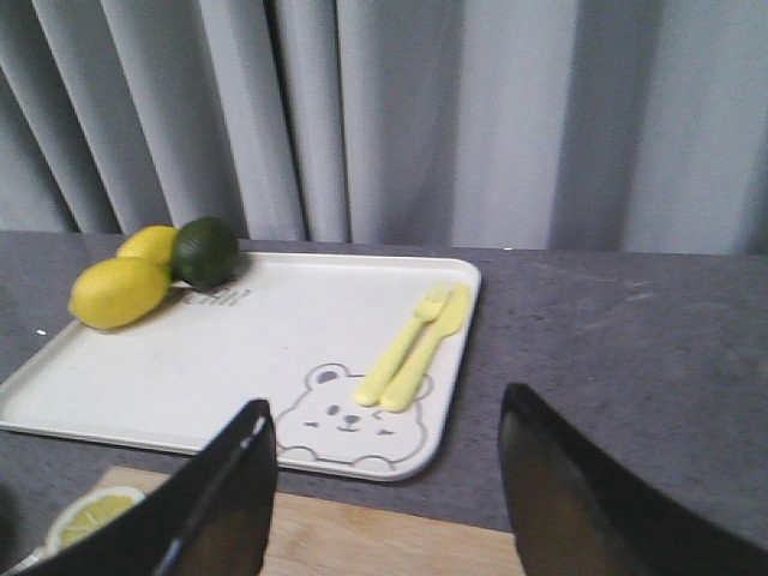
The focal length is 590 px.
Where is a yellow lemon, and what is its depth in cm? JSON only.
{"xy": [115, 291], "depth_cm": 54.6}
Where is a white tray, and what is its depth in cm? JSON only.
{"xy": [292, 335], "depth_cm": 53.4}
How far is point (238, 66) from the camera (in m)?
0.58
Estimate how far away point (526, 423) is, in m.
0.10
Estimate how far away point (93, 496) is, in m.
0.38
